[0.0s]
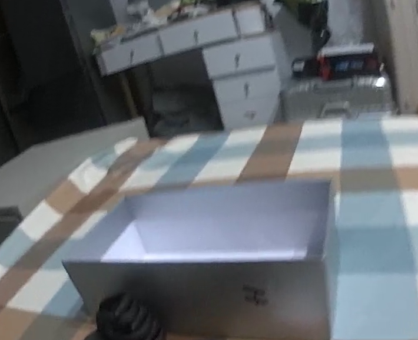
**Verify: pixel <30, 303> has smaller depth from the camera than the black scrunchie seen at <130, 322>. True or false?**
False.

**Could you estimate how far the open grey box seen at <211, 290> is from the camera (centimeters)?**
20.1

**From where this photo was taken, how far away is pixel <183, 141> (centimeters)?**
67.3

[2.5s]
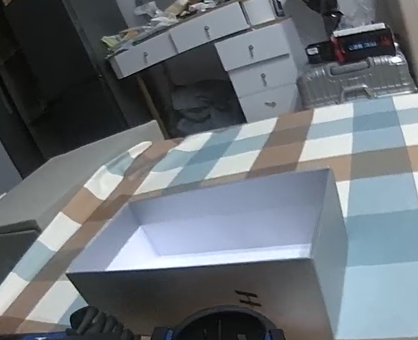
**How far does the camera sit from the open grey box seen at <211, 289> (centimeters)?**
19.2

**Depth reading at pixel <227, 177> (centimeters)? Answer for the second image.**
45.6

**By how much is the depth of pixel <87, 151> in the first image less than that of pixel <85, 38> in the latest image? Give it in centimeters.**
128.3

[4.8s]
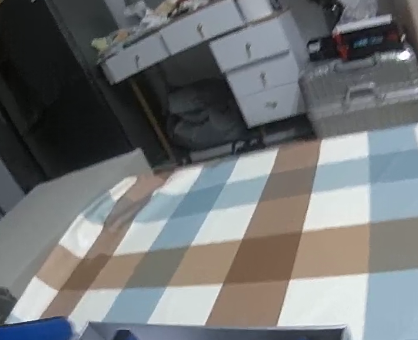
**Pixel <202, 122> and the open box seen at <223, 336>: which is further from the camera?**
pixel <202, 122>

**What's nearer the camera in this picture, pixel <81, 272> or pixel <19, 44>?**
pixel <81, 272>

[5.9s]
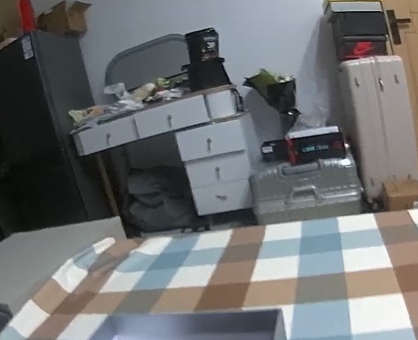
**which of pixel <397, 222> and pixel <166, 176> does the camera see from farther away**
pixel <166, 176>

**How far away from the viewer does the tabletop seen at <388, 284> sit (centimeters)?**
37.5

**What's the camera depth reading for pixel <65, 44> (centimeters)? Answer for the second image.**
195.4

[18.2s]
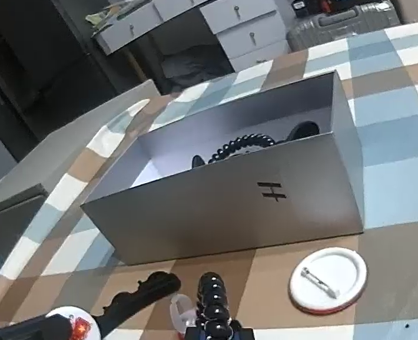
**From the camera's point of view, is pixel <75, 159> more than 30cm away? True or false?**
True.

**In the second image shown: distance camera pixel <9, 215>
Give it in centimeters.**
59.8

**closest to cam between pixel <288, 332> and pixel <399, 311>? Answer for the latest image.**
pixel <399, 311>

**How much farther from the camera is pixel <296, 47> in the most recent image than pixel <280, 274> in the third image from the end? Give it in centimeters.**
113.7

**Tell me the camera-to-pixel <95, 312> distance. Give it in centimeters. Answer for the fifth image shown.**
24.4

